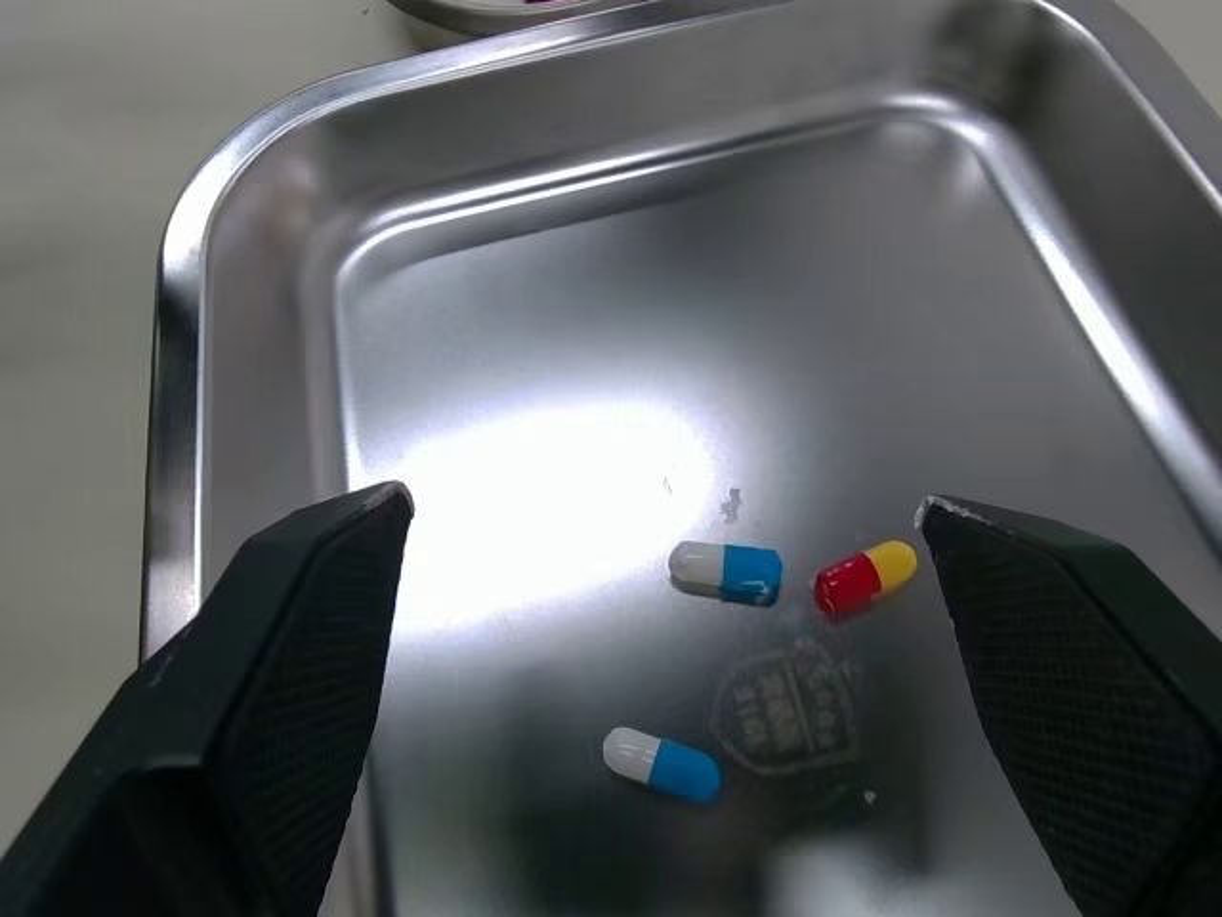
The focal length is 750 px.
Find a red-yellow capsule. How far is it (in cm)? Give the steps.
Location: (871, 574)
Edge pixels: (816, 601), (913, 552)
Size in the image = sqrt((913 - 816)**2 + (601 - 552)**2) = 109 px
True size ~ 2.0 cm
Depth = focal length * true size / size in the image = 750 * 2.0 / 109 = 13.8 cm
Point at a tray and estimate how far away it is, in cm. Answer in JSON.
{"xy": [592, 277], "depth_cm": 17.7}
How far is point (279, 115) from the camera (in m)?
0.16
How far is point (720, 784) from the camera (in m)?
0.13
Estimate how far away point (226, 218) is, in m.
0.16
